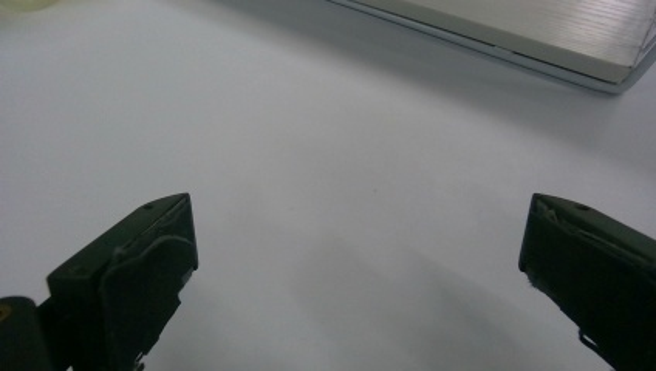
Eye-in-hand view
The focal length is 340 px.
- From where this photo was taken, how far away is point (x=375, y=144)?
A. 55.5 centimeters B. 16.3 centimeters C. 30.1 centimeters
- B
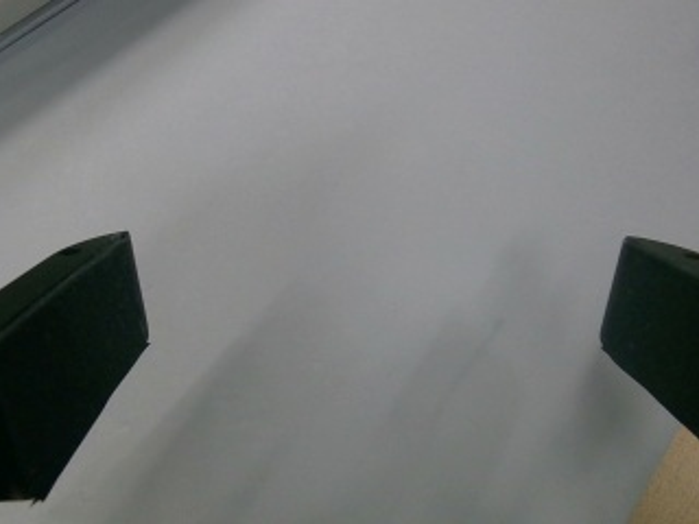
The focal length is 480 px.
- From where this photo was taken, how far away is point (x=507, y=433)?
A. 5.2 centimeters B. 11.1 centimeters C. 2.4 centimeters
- B
